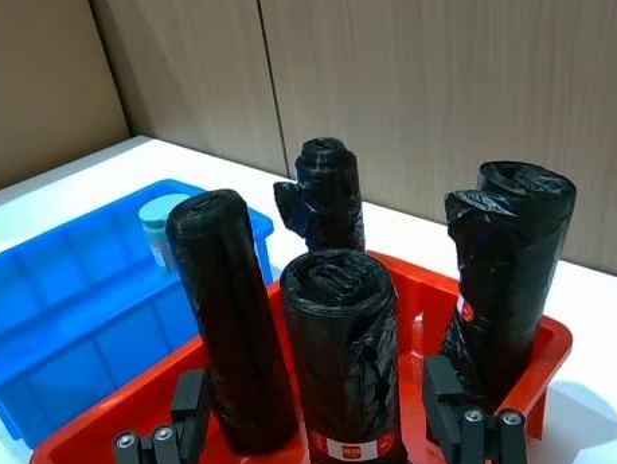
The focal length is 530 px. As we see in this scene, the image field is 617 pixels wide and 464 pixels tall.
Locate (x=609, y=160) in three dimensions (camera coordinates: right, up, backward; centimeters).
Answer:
(22.5, 5.3, -39.4)

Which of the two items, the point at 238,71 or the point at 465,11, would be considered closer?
the point at 465,11

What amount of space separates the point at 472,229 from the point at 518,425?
131 millimetres

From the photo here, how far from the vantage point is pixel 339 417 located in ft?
0.682

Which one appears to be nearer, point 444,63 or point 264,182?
point 444,63

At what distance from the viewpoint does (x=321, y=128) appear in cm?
59.9

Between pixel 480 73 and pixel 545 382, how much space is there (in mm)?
267

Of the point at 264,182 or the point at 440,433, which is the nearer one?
the point at 440,433

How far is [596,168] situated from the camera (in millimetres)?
405

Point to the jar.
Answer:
(160, 227)

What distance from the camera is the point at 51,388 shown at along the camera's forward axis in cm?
34.4

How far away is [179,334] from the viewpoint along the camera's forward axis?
0.405m

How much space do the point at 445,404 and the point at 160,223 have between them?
13.46 inches

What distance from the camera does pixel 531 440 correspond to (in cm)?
31.8

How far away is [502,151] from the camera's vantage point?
0.454m

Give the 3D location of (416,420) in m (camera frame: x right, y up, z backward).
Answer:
(0.067, -0.117, -0.334)

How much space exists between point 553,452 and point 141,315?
277mm

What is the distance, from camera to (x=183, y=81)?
75.5 cm
